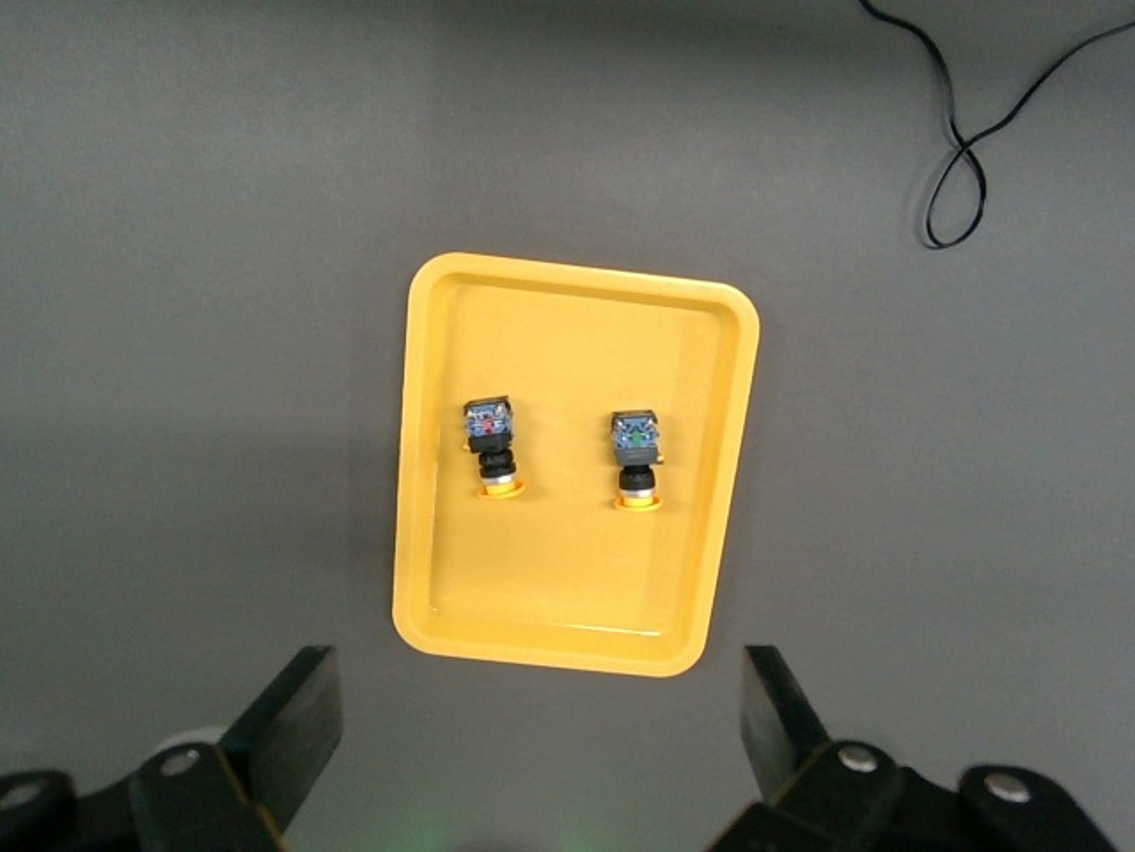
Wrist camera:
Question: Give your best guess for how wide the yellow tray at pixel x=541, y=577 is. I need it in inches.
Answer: 10.2

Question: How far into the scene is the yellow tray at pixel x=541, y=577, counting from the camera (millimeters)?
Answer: 592

